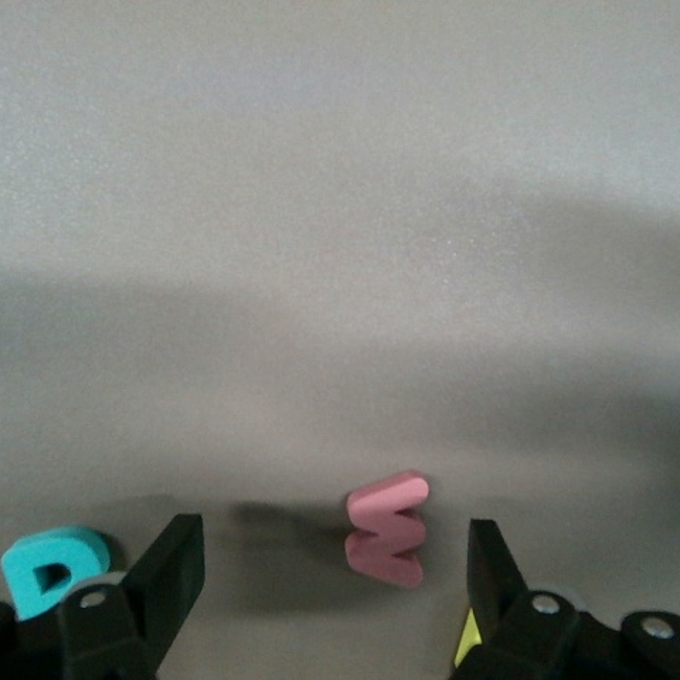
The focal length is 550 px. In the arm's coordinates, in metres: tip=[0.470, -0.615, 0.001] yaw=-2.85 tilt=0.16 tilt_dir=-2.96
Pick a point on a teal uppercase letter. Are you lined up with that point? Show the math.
Teal uppercase letter: at (51, 568)
Spot straight below the gripper: (333, 541)
Gap right in the picture ≈ -0.081 m
Gap up in the picture ≈ 0.000 m
Picture right, in the arm's axes = (cos(yaw), sin(yaw)) = (cos(-2.85), sin(-2.85)) = (-0.958, -0.287)
Picture up, in the arm's axes = (-sin(yaw), cos(yaw)) = (0.287, -0.958)
Move = gap right · picture right + gap up · picture up = -0.081 · (-0.958, -0.287) + 0.000 · (0.287, -0.958) = (0.078, 0.023) m
Goal = tip + move = (0.470, -0.615) + (0.078, 0.023) = (0.548, -0.592) m
Distance to move = √(0.078² + 0.023²) = 0.081 m
Lined up (within 0.02 m)? 0.081 ≥ 0.02, so no
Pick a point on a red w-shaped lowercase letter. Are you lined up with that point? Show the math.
Red w-shaped lowercase letter: at (390, 529)
Spot straight below the gripper: (333, 541)
Gap right in the picture ≈ 0.017 m
Gap up in the picture ≈ 0.005 m
Picture right, in the arm's axes = (cos(yaw), sin(yaw)) = (cos(-2.85), sin(-2.85)) = (-0.958, -0.287)
Picture up, in the arm's axes = (-sin(yaw), cos(yaw)) = (0.287, -0.958)
Move = gap right · picture right + gap up · picture up = 0.017 · (-0.958, -0.287) + 0.005 · (0.287, -0.958) = (-0.015, -0.010) m
Goal = tip + move = (0.470, -0.615) + (-0.015, -0.010) = (0.455, -0.625) m
Distance to move = √((-0.015)² + (-0.010)²) = 0.018 m
Lined up (within 0.02 m)? 0.018 < 0.02, so yes
